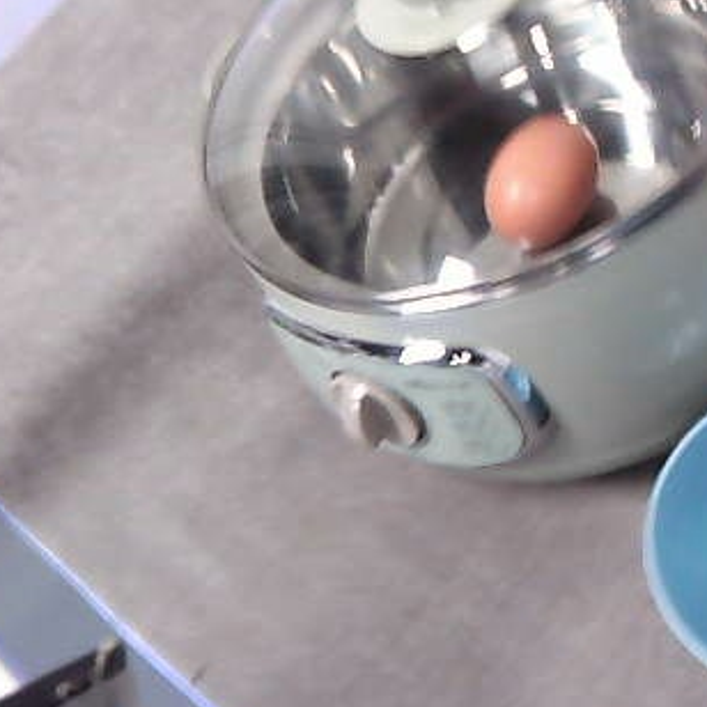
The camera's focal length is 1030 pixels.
Give me the direct distance from the brown egg at <545, 166> to the lid at <368, 102>. Answer in millimetres. A rough figure will do. Just the number.
103
distance camera the lid at <368, 102>
Answer in millimetres. A rough figure will do. Just the number.
469
How far away does the brown egg at <545, 166> sit from the point where this was shot? Answer in millimetres. A rough figure will do. Just the number.
418
width check, the brown egg at <545, 166> vs 91 mm: is it wider
no
